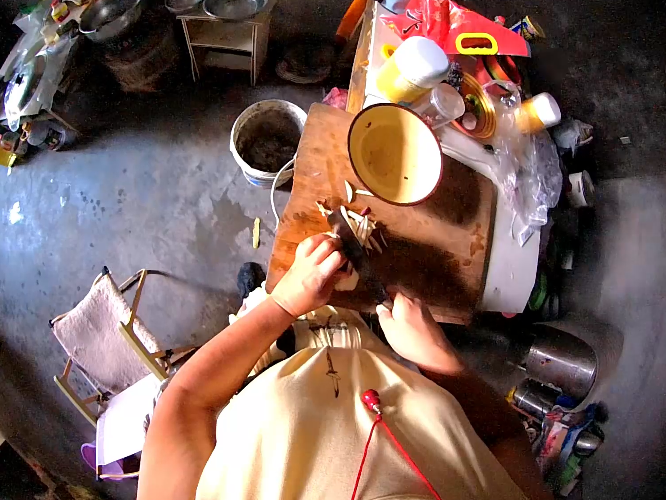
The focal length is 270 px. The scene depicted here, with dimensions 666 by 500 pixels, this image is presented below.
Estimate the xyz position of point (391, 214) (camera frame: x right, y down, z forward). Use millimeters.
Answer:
(110, -67, 504)

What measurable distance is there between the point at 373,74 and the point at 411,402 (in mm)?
602

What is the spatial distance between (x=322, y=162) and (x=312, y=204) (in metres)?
0.079

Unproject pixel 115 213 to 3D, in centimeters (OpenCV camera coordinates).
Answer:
(-113.9, -19.6, 108.5)

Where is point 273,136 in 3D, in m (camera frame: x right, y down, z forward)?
(-0.257, -0.497, 1.107)

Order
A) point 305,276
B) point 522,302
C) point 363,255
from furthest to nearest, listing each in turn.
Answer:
point 522,302, point 363,255, point 305,276

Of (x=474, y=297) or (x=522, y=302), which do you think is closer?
(x=474, y=297)

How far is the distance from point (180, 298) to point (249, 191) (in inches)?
25.46

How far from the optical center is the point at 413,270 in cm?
52.8

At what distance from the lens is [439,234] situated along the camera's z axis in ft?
1.774

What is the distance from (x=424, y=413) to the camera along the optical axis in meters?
0.209

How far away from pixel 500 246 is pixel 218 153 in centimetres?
127.0

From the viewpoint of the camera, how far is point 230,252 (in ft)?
4.160

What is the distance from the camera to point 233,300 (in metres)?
1.281

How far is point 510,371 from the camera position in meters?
2.228

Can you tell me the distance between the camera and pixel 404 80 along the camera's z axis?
16.56 inches

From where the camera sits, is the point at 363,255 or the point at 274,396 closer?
the point at 274,396

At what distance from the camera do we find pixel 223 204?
1.235 metres

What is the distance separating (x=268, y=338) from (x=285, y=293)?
0.072 m

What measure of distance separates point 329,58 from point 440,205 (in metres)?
1.301

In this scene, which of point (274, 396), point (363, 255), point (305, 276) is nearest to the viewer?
point (274, 396)

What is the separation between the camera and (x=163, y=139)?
114.9cm

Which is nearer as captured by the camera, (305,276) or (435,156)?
(305,276)
